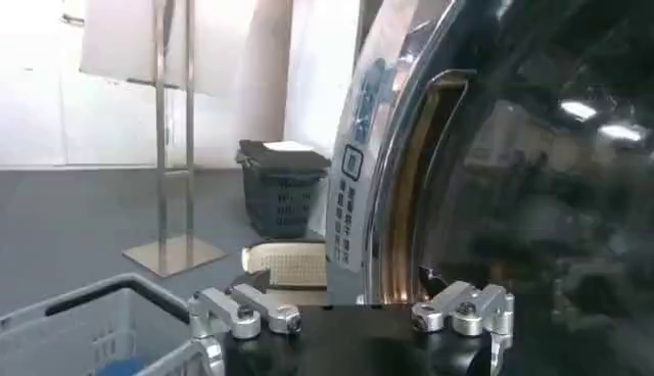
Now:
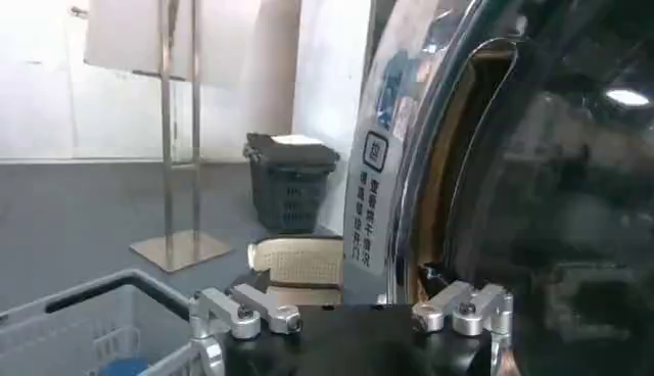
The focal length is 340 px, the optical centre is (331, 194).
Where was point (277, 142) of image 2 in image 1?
[269, 149]
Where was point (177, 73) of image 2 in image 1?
[171, 81]
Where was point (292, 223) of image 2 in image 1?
[284, 228]
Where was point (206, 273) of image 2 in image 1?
[201, 277]
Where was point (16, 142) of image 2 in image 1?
[8, 149]
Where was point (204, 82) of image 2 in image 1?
[198, 90]
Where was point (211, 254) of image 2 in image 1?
[204, 259]
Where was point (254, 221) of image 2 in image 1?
[247, 226]
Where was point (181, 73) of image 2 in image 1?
[175, 81]
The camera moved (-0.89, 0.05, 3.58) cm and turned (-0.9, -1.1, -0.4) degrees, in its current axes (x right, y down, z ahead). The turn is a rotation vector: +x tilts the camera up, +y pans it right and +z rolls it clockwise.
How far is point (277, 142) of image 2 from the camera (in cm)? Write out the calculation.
Match in image 1: (269, 149)
Lens distortion: small
Without the rotation = (269, 149) rotated by (0.9, 1.1, 0.4) degrees = (276, 143)
Parallax in x = 276 - 277 = -1 px, too small to triangulate
Depth ≈ 161.6 cm
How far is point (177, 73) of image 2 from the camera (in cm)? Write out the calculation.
Match in image 1: (171, 81)
Lens distortion: small
Without the rotation = (171, 81) rotated by (0.9, 1.1, 0.4) degrees = (179, 75)
Parallax in x = 179 - 177 = 2 px, too small to triangulate
Depth ≈ 123.5 cm
